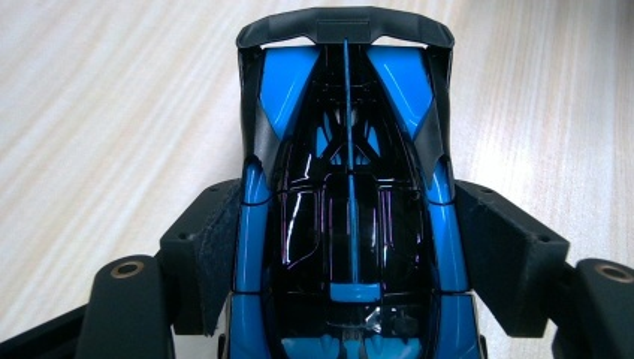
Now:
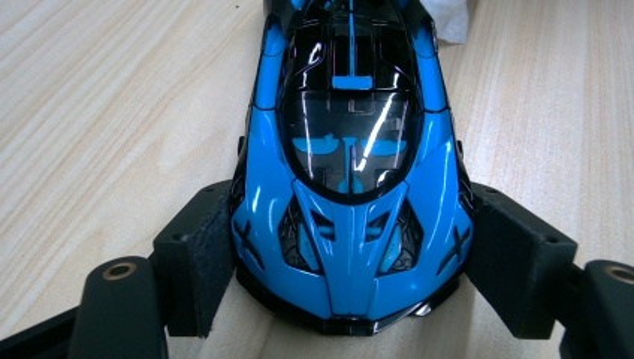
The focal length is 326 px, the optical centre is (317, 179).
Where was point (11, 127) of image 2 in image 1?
[24, 266]
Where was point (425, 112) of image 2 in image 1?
[442, 295]
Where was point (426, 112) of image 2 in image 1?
[443, 295]
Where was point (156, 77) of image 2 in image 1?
[165, 204]
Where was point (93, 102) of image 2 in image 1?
[103, 235]
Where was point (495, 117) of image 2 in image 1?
hidden
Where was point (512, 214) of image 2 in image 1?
on the gripper
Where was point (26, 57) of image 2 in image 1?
[34, 179]
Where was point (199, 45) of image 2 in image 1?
[207, 164]
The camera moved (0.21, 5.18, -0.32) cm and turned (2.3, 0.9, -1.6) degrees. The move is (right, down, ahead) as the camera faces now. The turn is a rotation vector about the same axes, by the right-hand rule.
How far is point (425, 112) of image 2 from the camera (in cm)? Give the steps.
Same point in image 1: (442, 295)
Lens distortion: small
With the camera's turn undone = (442, 295) rotated by (-2.3, -0.9, 1.6) degrees = (435, 313)
Shift in y = 313 - 112 = 201 px
Pixels from centre = 313 - 179 = 134 px
Depth = (focal length · move down - pixels from centre · move ahead) / shift = (326 · 5.18 - 134 · (-0.32)) / 201 = (1688.68 - (-42.88)) / 201 = 1731.56 / 201 = 8.6 cm
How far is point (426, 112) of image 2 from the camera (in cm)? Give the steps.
Same point in image 1: (443, 295)
Lens distortion: small
With the camera's turn undone = (443, 295) rotated by (-2.3, -0.9, 1.6) degrees = (436, 313)
Shift in y = 313 - 112 = 201 px
Pixels from centre = 313 - 179 = 134 px
Depth = (focal length · move down - pixels from centre · move ahead) / shift = (326 · 5.18 - 134 · (-0.32)) / 201 = (1688.68 - (-42.88)) / 201 = 1731.56 / 201 = 8.6 cm
